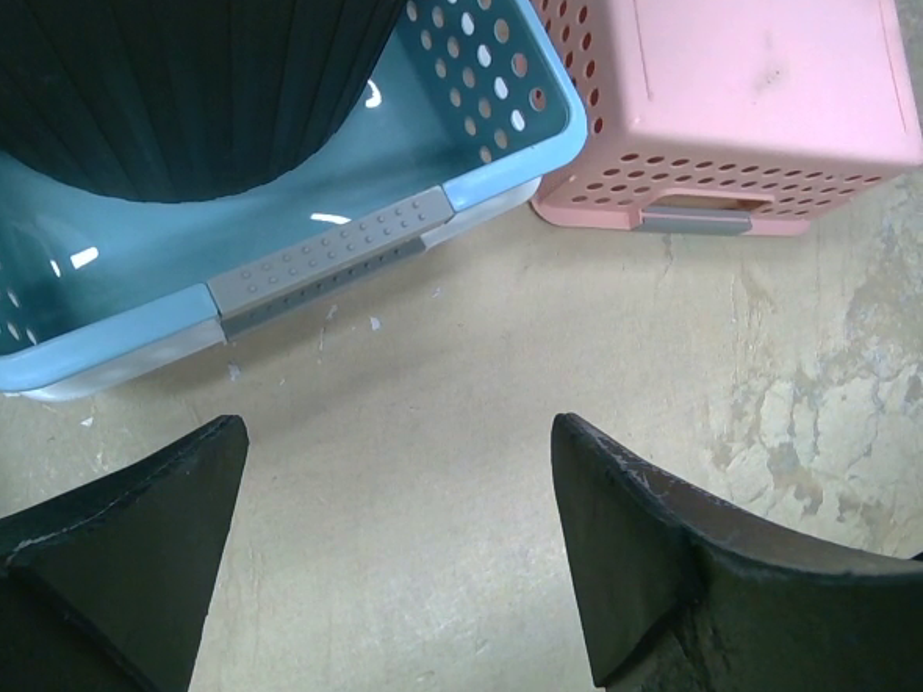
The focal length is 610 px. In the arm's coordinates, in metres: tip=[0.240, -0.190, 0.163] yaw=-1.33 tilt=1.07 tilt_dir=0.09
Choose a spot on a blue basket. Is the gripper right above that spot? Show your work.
Blue basket: pixel (63, 290)
Going straight down, the gripper lands at: (322, 444)
Gap right in the picture ≈ -0.108 m
Gap up in the picture ≈ 0.058 m
Picture right, in the arm's axes = (cos(yaw), sin(yaw)) = (cos(-1.33), sin(-1.33)) = (0.238, -0.971)
Picture up, in the arm's axes = (-sin(yaw), cos(yaw)) = (0.971, 0.238)
Move = gap right × picture right + gap up × picture up = -0.108 × (0.238, -0.971) + 0.058 × (0.971, 0.238) = (0.031, 0.119) m
Goal = tip + move = (0.240, -0.190) + (0.031, 0.119) = (0.271, -0.071) m
Length of the move = √(0.031² + 0.119²) = 0.123 m
Lined up (within 0.02 m)? 0.123 ≥ 0.02, so no
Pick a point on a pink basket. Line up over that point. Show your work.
Pink basket: pixel (740, 74)
Going straight down, the gripper lands at: (322, 444)
Gap right in the picture ≈ 0.183 m
Gap up in the picture ≈ 0.174 m
Picture right, in the arm's axes = (cos(yaw), sin(yaw)) = (cos(-1.33), sin(-1.33)) = (0.238, -0.971)
Picture up, in the arm's axes = (-sin(yaw), cos(yaw)) = (0.971, 0.238)
Move = gap right × picture right + gap up × picture up = 0.183 × (0.238, -0.971) + 0.174 × (0.971, 0.238) = (0.213, -0.136) m
Goal = tip + move = (0.240, -0.190) + (0.213, -0.136) = (0.453, -0.326) m
Length of the move = √(0.213² + (-0.136)²) = 0.253 m
Lined up already (within 0.02 m)? 0.253 ≥ 0.02, so no
